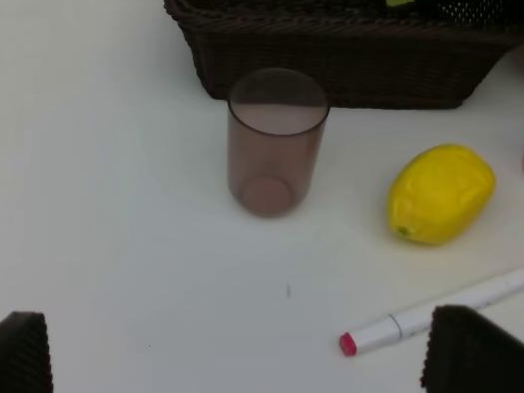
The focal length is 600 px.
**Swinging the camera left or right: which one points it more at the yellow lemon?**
Right

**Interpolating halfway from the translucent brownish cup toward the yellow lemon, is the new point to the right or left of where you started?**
Right

